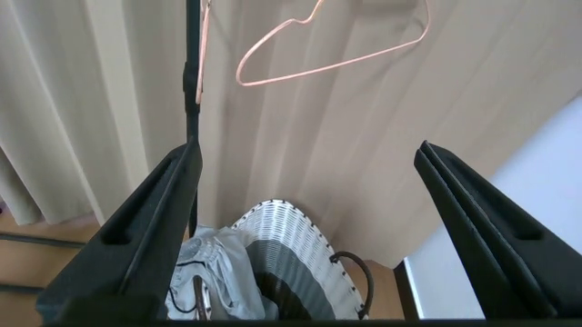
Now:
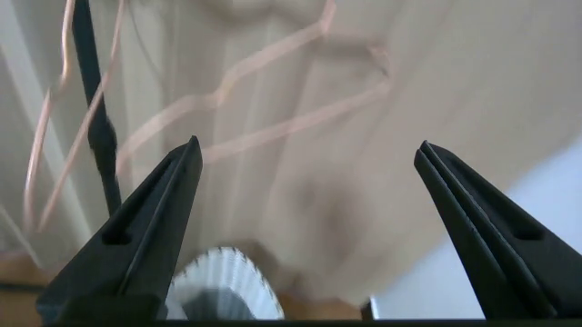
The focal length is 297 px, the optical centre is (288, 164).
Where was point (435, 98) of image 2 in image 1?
[469, 47]
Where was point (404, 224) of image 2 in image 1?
hidden
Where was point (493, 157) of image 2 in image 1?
[525, 102]
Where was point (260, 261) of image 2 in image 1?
hidden
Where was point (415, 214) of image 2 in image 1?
hidden
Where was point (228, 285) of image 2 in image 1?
[278, 235]
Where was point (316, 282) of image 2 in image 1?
[352, 245]
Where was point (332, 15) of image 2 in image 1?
out of view
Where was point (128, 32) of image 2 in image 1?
out of view
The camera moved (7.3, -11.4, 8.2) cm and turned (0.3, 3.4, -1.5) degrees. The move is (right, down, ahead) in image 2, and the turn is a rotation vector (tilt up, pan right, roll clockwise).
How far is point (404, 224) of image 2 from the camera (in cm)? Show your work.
Same point in image 1: hidden, so can't triangulate
Depth by eye ≈ 85.4 cm
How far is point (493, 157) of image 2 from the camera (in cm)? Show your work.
Same point in image 1: (525, 102)
Lens distortion: small
Without the rotation = (525, 102) rotated by (-0.3, -3.4, 1.5) degrees = (499, 112)
Shift in y = 112 - 157 = -45 px
Pixels from centre = 112 - 164 = -52 px
Depth = (focal length · move down - pixels from centre · move ahead) / shift = (297 · (-11.4) - (-52) · 8.2) / (-45) = (-3385.8 - (-426.4)) / (-45) = -2959.4 / (-45) = 65.8 cm
